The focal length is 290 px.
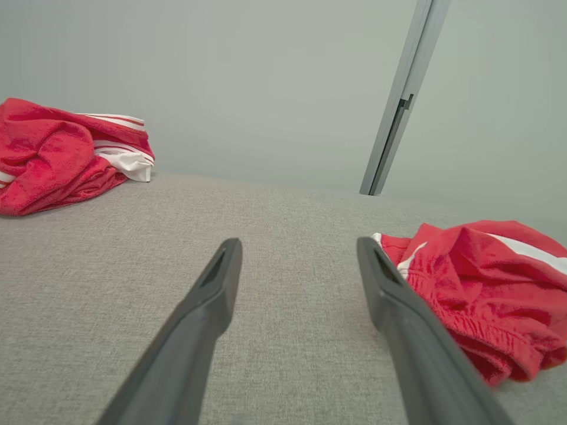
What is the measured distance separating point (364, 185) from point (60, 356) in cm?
67.3

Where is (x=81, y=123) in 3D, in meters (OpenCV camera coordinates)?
(-0.225, -0.100, 0.331)

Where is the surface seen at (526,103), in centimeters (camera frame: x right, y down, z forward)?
(57.7, -26.1, 63.7)

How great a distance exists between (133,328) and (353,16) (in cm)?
61.5

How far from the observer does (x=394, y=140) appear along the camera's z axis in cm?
68.5

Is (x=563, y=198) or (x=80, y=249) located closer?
(x=80, y=249)

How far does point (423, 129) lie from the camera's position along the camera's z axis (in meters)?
0.67

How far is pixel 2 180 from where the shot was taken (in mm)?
279

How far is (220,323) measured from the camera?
0.271 ft

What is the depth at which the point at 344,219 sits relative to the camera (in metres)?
0.36

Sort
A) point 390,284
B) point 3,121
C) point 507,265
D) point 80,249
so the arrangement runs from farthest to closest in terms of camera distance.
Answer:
point 3,121, point 80,249, point 507,265, point 390,284

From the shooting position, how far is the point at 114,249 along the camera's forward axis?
10.15 inches

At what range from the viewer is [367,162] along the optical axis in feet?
2.31

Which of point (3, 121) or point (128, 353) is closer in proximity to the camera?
point (128, 353)

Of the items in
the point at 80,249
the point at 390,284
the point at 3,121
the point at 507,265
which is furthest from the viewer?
the point at 3,121

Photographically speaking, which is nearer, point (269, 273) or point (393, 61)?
point (269, 273)

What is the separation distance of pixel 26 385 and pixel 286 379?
14.1 centimetres

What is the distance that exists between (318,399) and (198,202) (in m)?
0.25

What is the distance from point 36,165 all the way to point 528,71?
2.940 ft

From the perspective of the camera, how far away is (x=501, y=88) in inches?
24.43

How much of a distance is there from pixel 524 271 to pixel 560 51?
694 millimetres

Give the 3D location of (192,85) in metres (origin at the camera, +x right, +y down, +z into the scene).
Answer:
(-0.185, -0.258, 0.593)

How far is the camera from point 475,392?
5.1 cm
